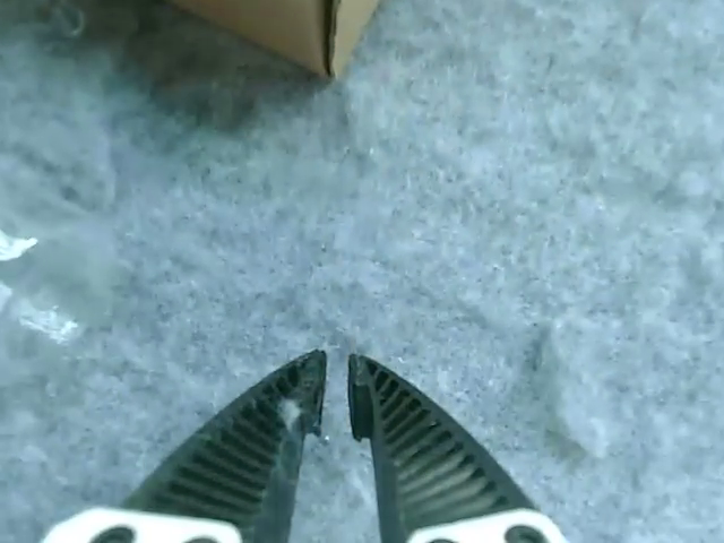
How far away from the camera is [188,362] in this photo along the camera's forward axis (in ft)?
0.431

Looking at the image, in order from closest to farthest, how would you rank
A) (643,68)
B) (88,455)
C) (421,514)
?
(421,514)
(88,455)
(643,68)

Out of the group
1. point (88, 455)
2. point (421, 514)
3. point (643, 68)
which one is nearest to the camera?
point (421, 514)

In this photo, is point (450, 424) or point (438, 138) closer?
point (450, 424)

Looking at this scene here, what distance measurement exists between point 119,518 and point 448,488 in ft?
0.164

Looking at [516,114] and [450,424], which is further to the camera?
[516,114]

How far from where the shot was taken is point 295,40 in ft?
0.428

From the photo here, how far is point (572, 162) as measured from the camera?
14.3 cm

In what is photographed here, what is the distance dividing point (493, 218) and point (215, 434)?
89 millimetres

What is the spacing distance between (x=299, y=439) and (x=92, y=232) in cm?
8.1

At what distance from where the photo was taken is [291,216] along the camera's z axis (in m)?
0.137

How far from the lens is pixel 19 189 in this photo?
134mm

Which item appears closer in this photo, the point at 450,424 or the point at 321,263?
the point at 450,424

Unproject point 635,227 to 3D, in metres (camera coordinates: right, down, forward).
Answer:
(0.072, -0.012, 0.142)

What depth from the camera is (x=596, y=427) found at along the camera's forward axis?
135 mm

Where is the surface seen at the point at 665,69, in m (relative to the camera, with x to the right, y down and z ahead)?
(0.084, -0.059, 0.148)

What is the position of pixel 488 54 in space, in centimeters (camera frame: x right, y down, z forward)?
(3.2, -6.2, 14.6)

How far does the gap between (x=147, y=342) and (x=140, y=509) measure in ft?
0.200

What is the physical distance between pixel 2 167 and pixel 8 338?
4.5 cm

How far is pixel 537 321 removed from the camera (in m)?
0.137

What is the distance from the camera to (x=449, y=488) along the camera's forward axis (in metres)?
0.085

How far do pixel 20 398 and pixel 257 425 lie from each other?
0.239 ft

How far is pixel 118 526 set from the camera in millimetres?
71
